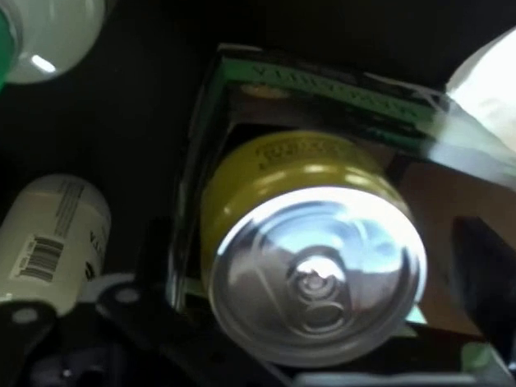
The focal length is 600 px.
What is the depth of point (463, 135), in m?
0.216
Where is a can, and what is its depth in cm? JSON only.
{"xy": [311, 245], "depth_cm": 14.6}
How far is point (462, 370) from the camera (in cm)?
19.5
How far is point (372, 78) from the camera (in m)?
0.255
